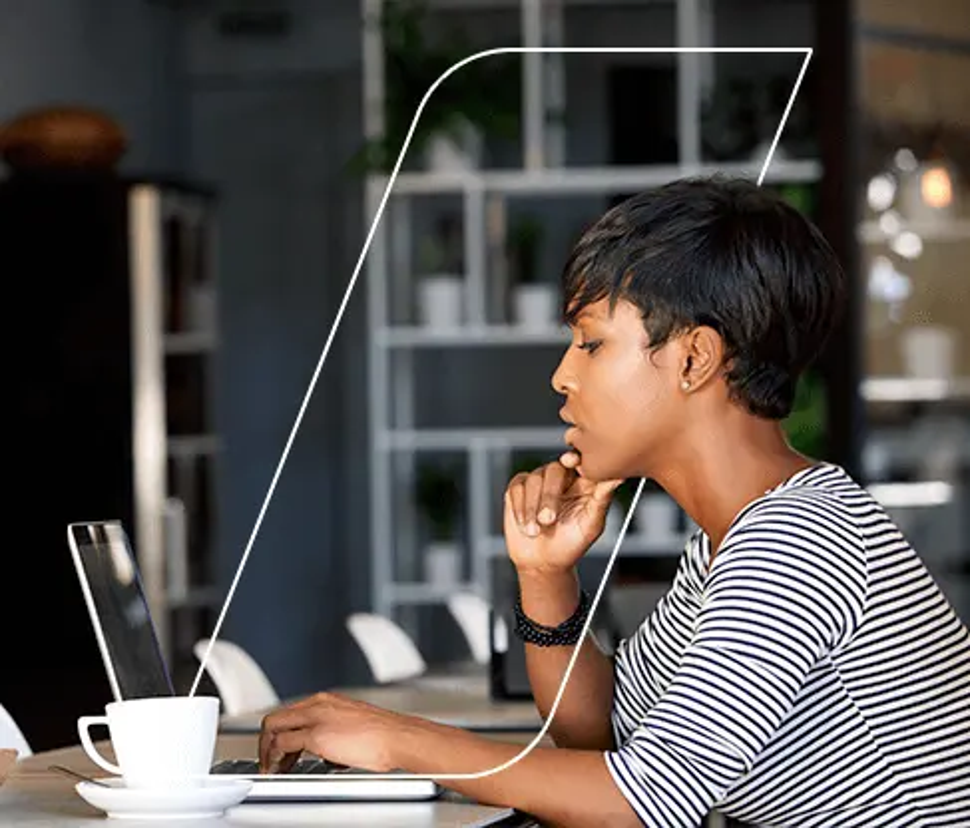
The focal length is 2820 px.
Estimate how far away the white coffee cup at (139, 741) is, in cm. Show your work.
Endpoints: (81, 743), (217, 738)
Actual span ≈ 11.5 cm
Span in the image = sqrt((217 - 81)^2 + (743 - 738)^2) = 136 px
Distance from the camera = focal length * actual span / span in the image = 2820 * 11.5 / 136 = 238.5 cm
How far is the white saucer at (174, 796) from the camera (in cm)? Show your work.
Endpoints: (76, 793), (251, 788)
Actual span ≈ 14.5 cm
Span in the image = sqrt((251 - 76)^2 + (793 - 788)^2) = 175 px
Distance from the camera = focal length * actual span / span in the image = 2820 * 14.5 / 175 = 233.7 cm
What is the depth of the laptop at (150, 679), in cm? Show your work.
Endpoints: (67, 526), (399, 801)
Actual span ≈ 40.3 cm
Span in the image = sqrt((399 - 67)^2 + (801 - 526)^2) = 431 px
Distance from the camera = focal length * actual span / span in the image = 2820 * 40.3 / 431 = 263.7 cm
